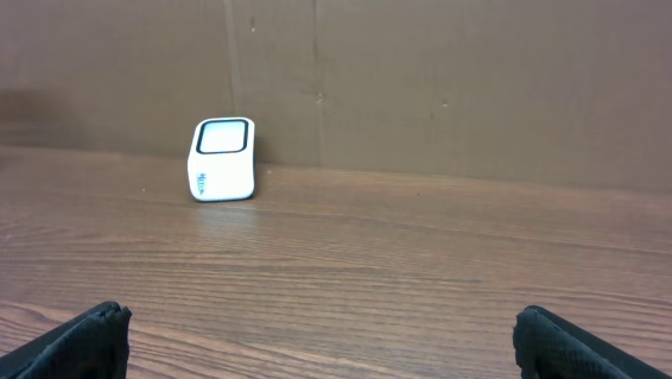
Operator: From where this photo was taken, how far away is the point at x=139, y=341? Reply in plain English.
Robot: The range from the camera to the point at x=139, y=341 is 325 millimetres.
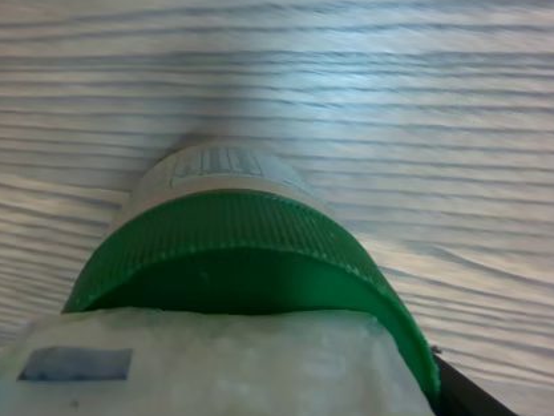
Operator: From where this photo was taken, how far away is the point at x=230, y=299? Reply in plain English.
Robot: The range from the camera to the point at x=230, y=299 is 64 millimetres.
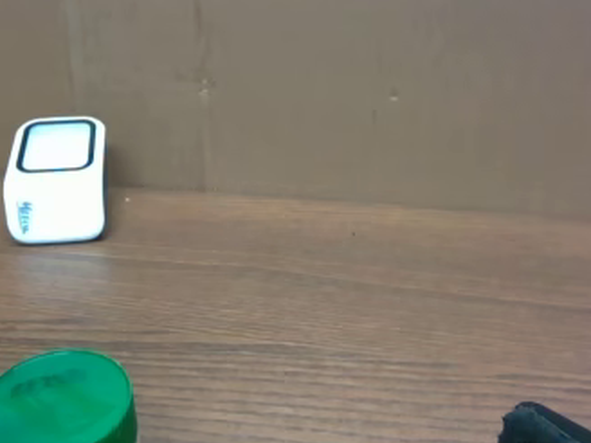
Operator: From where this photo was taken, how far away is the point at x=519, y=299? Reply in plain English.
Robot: The range from the camera to the point at x=519, y=299 is 480 millimetres.
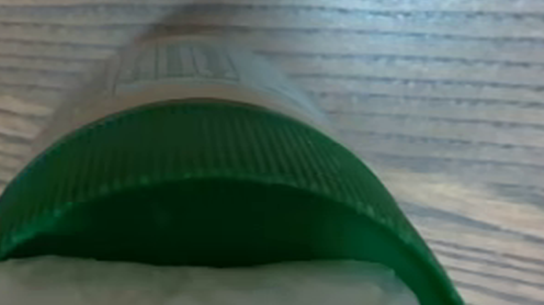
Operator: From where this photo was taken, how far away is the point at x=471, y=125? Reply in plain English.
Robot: The range from the camera to the point at x=471, y=125 is 210 millimetres.
